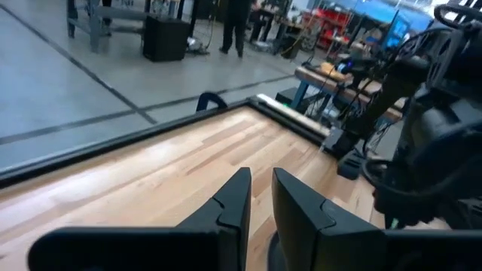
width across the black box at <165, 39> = 61.7 cm.
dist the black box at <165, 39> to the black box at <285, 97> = 224.0 cm.
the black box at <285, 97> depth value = 235.4 cm.
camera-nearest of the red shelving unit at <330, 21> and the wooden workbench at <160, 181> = The wooden workbench.
